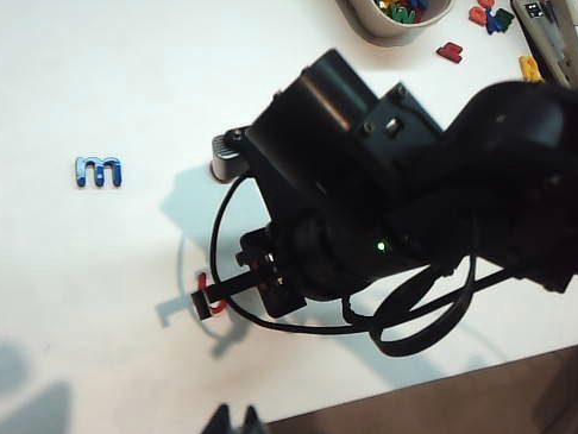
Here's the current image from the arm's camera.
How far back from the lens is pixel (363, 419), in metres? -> It's roughly 1.265 metres from the lens.
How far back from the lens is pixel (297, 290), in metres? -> It's roughly 0.346 metres from the lens.
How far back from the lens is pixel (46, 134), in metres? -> It's roughly 0.429 metres from the lens.
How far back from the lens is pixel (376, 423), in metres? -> It's roughly 1.273 metres from the lens.
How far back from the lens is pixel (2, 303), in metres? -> It's roughly 0.380 metres from the lens.
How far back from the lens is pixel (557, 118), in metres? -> It's roughly 0.198 metres from the lens.
